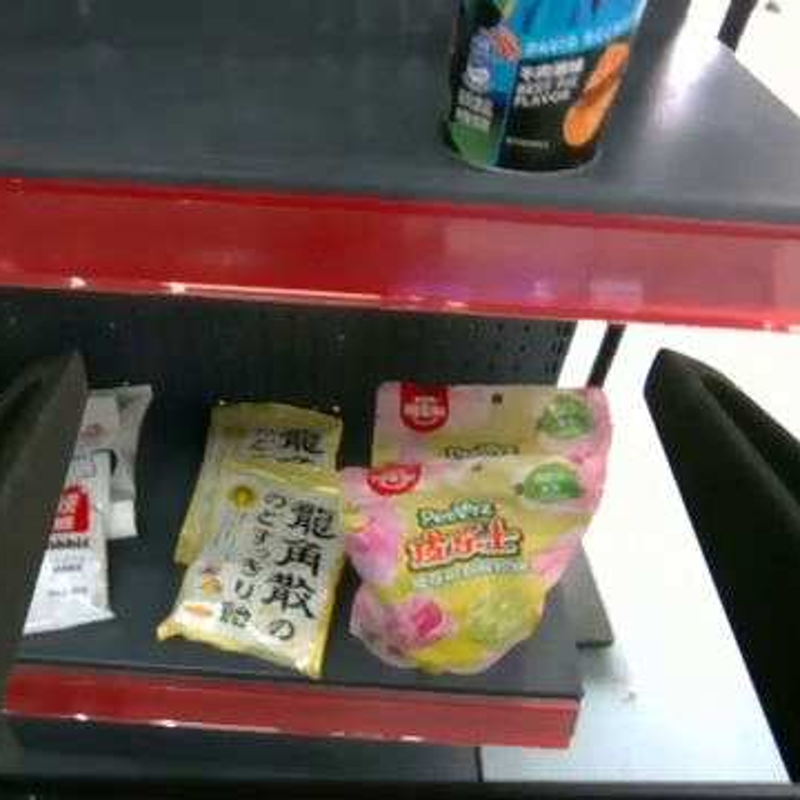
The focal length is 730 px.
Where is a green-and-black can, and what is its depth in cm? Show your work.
Location: (538, 47)
Edge pixels: (450, 85), (618, 85)
Size in the image = 618 - 450 = 168 px
Real size ≈ 5.9 cm
Distance from the camera = focal length · real size / size in the image = 730 · 5.9 / 168 = 25.6 cm
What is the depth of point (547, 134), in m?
0.26
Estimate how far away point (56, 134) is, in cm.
29.0
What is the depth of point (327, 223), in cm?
26.3
